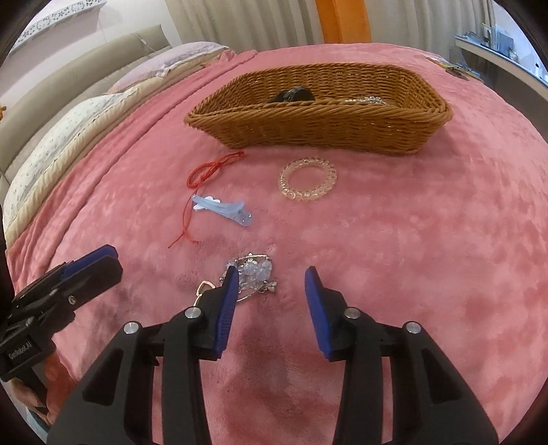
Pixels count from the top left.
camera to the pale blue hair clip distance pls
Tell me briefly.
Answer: The pale blue hair clip sits about 0.181 m away.
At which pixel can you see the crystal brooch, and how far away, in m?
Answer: (251, 276), 0.140 m
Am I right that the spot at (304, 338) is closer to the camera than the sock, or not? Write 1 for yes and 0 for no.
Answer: I can't find the sock in this picture.
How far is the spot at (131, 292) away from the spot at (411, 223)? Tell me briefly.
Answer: Close to 0.239 m.
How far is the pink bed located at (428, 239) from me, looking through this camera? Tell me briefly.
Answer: It's roughly 0.120 m from the lens.
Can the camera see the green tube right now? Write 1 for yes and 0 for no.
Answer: 0
